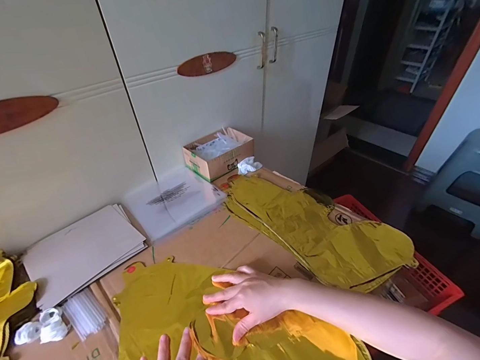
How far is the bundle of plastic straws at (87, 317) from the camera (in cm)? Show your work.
Edge pixels: (73, 295), (97, 332)
Real size ~ 7.6 cm
Apparent size = sqrt((97 - 73)**2 + (332 - 295)**2) = 44 px
Focal length ~ 230 px
Distance = focal length * real size / apparent size = 230 * 7.6 / 44 = 39.7 cm
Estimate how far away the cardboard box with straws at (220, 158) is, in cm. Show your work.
Edge pixels: (189, 168), (252, 137)
Real size ~ 21.4 cm
Apparent size = sqrt((252 - 189)**2 + (168 - 137)**2) = 70 px
Distance = focal length * real size / apparent size = 230 * 21.4 / 70 = 70.3 cm
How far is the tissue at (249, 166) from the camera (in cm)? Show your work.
Edge pixels: (238, 173), (262, 164)
Real size ~ 7.8 cm
Apparent size = sqrt((262 - 238)**2 + (173 - 164)**2) = 26 px
Distance = focal length * real size / apparent size = 230 * 7.8 / 26 = 69.0 cm
